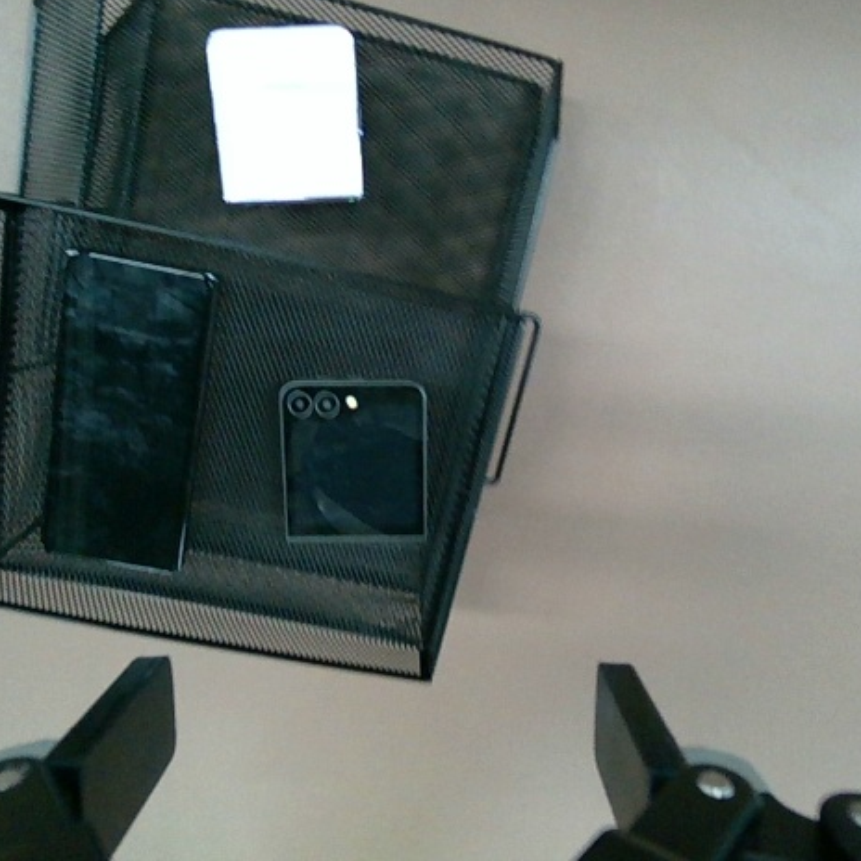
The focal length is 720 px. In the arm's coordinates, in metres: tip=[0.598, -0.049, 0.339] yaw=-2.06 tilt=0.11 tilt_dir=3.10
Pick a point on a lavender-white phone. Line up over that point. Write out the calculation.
Lavender-white phone: at (286, 112)
Where the gripper would land: (393, 456)
Error right in the picture ~ -0.057 m
Error up in the picture ~ 0.179 m
Picture right, in the arm's axes = (cos(yaw), sin(yaw)) = (cos(-2.06), sin(-2.06)) = (-0.470, -0.883)
Picture up, in the arm's axes = (-sin(yaw), cos(yaw)) = (0.883, -0.470)
Move = error right * picture right + error up * picture up = -0.057 * (-0.470, -0.883) + 0.179 * (0.883, -0.470) = (0.185, -0.034) m
Goal = tip + move = (0.598, -0.049) + (0.185, -0.034) = (0.783, -0.083) m
Distance to move = sqrt(0.185**2 + (-0.034)**2) = 0.188 m
Lined up before the move (within 0.02 m)? 0.188 >= 0.02, so no
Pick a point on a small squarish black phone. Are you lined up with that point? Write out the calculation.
Small squarish black phone: at (353, 459)
Where the gripper would land: (393, 456)
Error right in the picture ~ -0.020 m
Error up in the picture ~ -0.001 m
Picture right, in the arm's axes = (cos(yaw), sin(yaw)) = (cos(-2.06), sin(-2.06)) = (-0.470, -0.883)
Picture up, in the arm's axes = (-sin(yaw), cos(yaw)) = (0.883, -0.470)
Move = error right * picture right + error up * picture up = -0.020 * (-0.470, -0.883) + (-0.001) * (0.883, -0.470) = (0.009, 0.018) m
Goal = tip + move = (0.598, -0.049) + (0.009, 0.018) = (0.607, -0.031) m
Distance to move = sqrt(0.009**2 + 0.018**2) = 0.02012 m
Lined up (within 0.02 m)? 0.02012 >= 0.02, so no
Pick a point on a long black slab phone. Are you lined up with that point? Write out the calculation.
Long black slab phone: at (123, 412)
Where the gripper would land: (393, 456)
Error right in the picture ~ -0.133 m
Error up in the picture ~ 0.023 m
Picture right, in the arm's axes = (cos(yaw), sin(yaw)) = (cos(-2.06), sin(-2.06)) = (-0.470, -0.883)
Picture up, in the arm's axes = (-sin(yaw), cos(yaw)) = (0.883, -0.470)
Move = error right * picture right + error up * picture up = -0.133 * (-0.470, -0.883) + 0.023 * (0.883, -0.470) = (0.083, 0.107) m
Goal = tip + move = (0.598, -0.049) + (0.083, 0.107) = (0.681, 0.058) m
Distance to move = sqrt(0.083**2 + 0.107**2) = 0.135 m
Lined up (within 0.02 m)? 0.135 >= 0.02, so no
